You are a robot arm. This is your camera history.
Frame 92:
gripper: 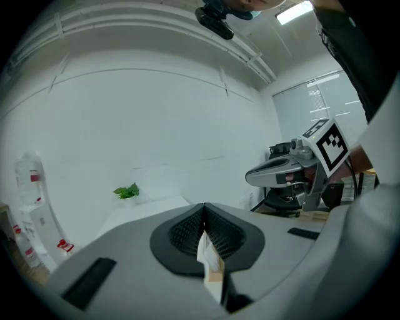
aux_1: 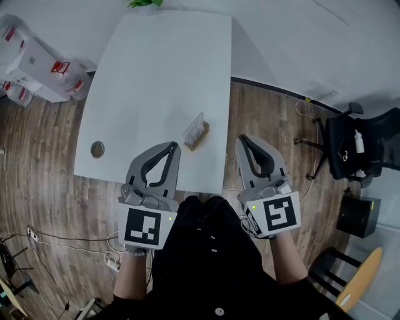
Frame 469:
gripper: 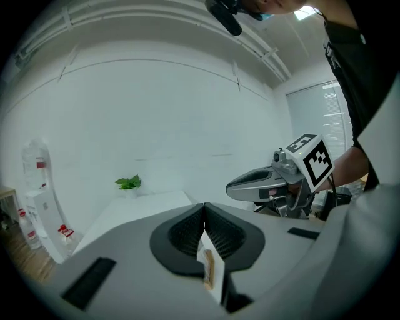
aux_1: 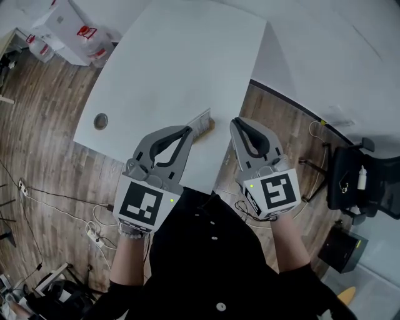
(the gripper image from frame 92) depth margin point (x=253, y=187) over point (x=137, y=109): 62.7 cm
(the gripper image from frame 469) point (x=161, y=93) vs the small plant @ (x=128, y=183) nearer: The small plant @ (x=128, y=183)
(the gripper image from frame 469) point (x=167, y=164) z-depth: 71.5 cm
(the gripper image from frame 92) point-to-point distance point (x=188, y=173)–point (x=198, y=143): 29.3 cm
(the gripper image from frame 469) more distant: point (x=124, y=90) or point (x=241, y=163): Point (x=241, y=163)
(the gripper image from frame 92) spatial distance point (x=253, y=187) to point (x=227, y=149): 75.4 cm
